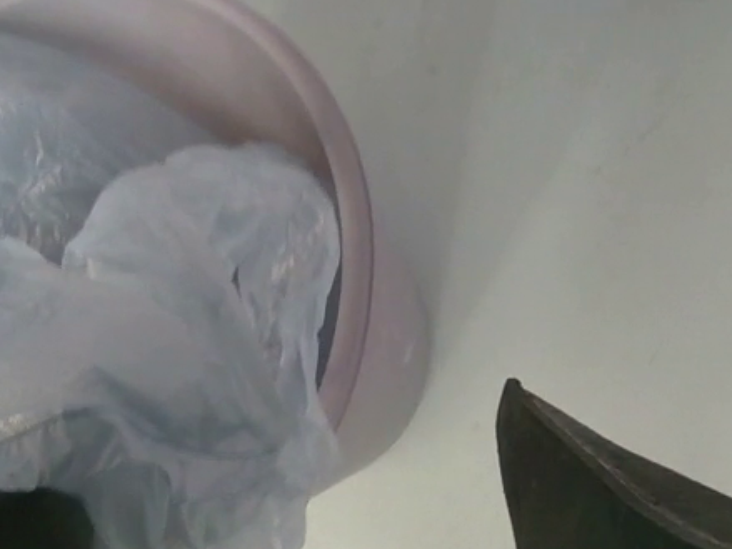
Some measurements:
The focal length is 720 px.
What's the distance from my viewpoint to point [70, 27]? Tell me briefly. The depth of point [70, 27] is 29.6 cm.
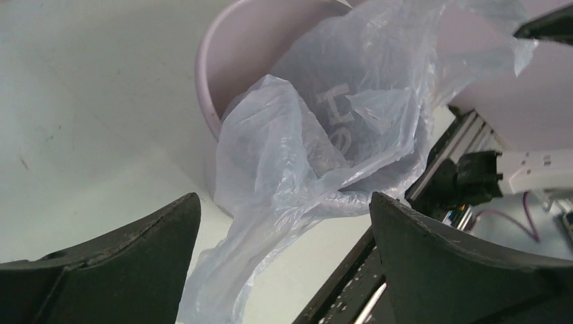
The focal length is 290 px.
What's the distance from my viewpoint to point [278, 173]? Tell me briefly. The depth of point [278, 173] is 20.1 cm.
